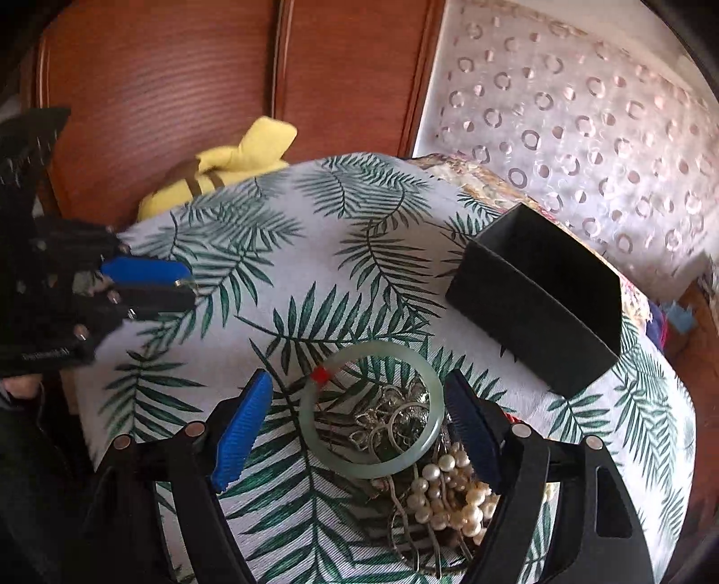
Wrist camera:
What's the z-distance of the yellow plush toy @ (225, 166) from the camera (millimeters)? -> 482 mm
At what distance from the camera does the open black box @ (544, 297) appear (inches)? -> 5.3 in
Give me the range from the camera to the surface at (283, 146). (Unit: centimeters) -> 53.3 cm
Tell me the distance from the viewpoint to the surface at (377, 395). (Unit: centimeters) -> 14.7 cm
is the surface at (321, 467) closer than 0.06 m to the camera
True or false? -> false
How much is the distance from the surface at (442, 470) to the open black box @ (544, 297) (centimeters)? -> 11.0 cm
